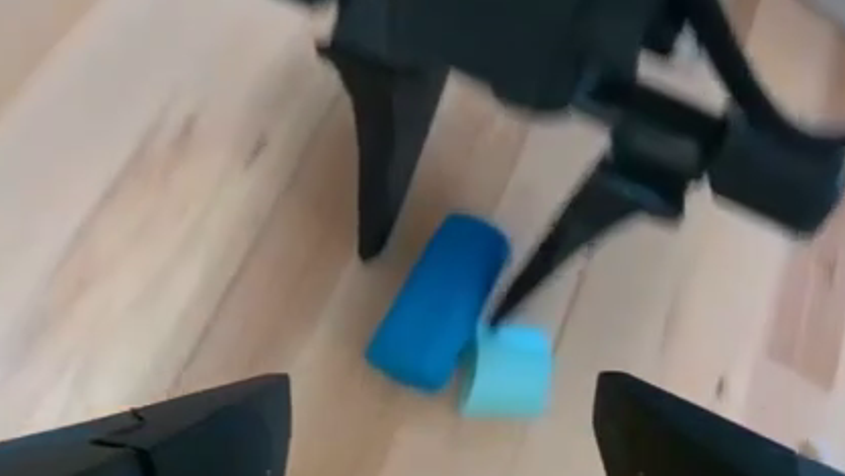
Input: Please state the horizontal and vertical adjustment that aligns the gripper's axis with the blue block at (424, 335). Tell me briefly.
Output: The gripper should go 0.1 in right and 1.4 in down.
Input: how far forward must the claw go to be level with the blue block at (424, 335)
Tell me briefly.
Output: 4.3 in in the pointing direction.
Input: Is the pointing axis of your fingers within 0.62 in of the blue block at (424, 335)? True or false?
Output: False
